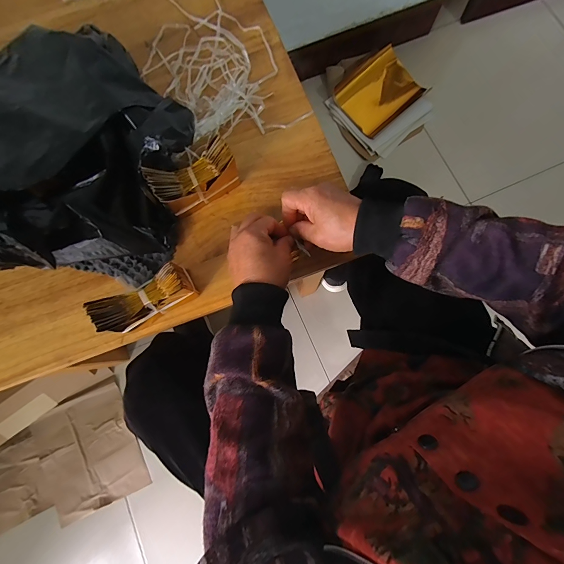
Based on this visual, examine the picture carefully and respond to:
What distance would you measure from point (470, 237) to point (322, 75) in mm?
939

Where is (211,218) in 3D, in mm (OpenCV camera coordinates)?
(-97, -88, 423)

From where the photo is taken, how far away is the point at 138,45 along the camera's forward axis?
1.581 feet

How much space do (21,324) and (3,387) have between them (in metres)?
0.08

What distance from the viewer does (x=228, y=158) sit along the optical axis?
1.194ft

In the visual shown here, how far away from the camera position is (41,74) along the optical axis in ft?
1.29

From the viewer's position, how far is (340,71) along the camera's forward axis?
3.150 ft

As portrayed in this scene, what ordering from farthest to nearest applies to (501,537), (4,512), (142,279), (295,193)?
(4,512) > (142,279) > (295,193) > (501,537)

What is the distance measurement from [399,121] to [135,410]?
1055 millimetres

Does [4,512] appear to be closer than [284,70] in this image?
No

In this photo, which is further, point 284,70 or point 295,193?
point 284,70

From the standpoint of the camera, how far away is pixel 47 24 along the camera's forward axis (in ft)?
1.60

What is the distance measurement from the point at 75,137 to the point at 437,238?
0.41 meters

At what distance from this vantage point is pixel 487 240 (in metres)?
0.28

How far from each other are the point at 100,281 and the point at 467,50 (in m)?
1.37

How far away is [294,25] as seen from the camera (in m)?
0.82

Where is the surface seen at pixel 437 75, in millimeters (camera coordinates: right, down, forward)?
(542, -720, 1068)

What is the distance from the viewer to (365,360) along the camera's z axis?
424mm

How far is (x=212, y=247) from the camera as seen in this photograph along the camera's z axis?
41.5 cm

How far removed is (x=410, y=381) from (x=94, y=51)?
0.53 metres

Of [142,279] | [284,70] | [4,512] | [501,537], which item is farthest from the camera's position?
[4,512]

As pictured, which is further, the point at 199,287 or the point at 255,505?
the point at 199,287

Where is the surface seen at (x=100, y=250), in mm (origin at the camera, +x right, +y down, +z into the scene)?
(-221, -38, 372)
